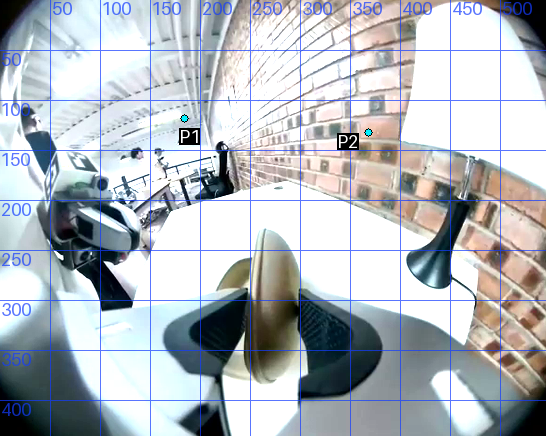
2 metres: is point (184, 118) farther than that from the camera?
yep
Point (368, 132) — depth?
The scene depth at point (368, 132) is 0.29 metres.
